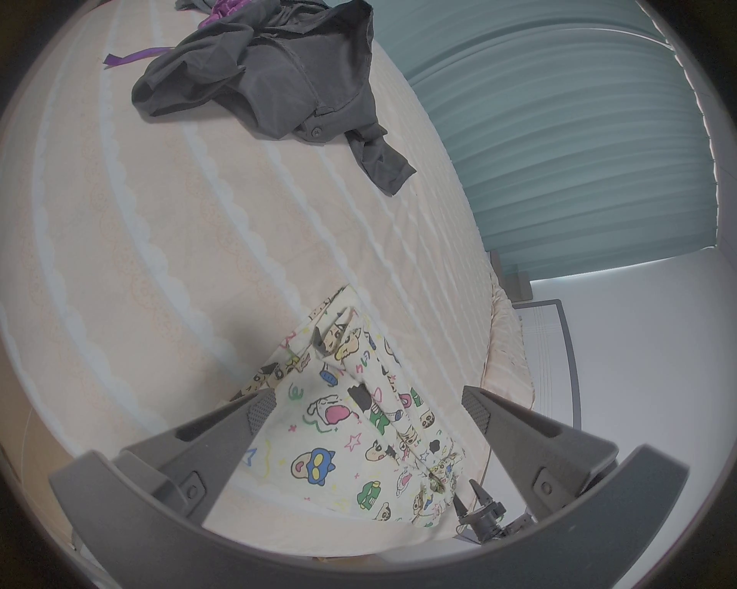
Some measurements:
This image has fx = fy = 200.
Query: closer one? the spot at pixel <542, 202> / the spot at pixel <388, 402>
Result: The spot at pixel <388, 402>
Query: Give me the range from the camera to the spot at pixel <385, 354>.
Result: Roughly 23cm
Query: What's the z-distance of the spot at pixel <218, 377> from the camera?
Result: Roughly 12cm
